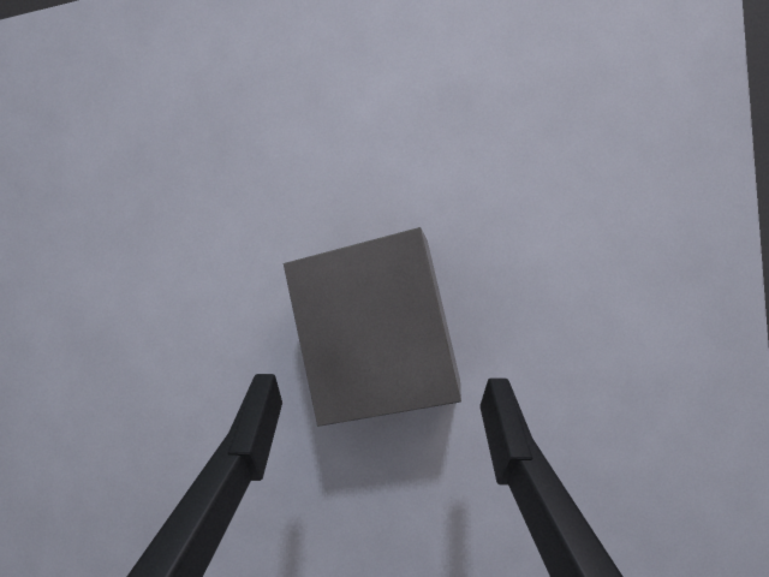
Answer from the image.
L/R offset from the jaws to the box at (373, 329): 0.2 in to the left
lens-to-surface at (604, 47) distance: 7.7 in
the box distance from viewpoint: 6.8 in
the surface at (749, 148) side relative to gripper (left/right): right
gap fingertips the surface at (154, 174): 8.7 in
the surface at (749, 148) distance along gripper axis: 3.9 in
